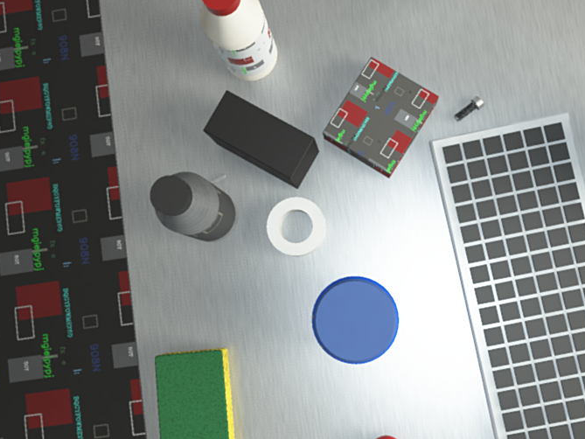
Input: How far back from the lens is the spot at pixel <234, 120>?
Output: 63.0 cm
Input: Depth ordering question: the spot at pixel <345, 272> in front of the bottle at <193, 206> relative to the camera? True or false?
Output: false
Input: which one is more distant the spot at pixel <135, 418> or the box at <262, 139>
Output: the spot at pixel <135, 418>
Input: Looking at this photo, what's the depth of the spot at pixel <500, 101>?
Output: 66.8 cm
Input: What depth does the camera see the spot at pixel <363, 160> at?
Output: 66.3 cm
Input: The spot at pixel <131, 378> closer than the spot at pixel <528, 306>? True or false?
Output: false
Input: how far is it the box at <262, 139> to the bottle at <193, 206>
Output: 10.4 cm
Input: Quick check: how far is the spot at pixel <500, 101> from the spot at pixel <131, 378>?
Output: 95.9 cm
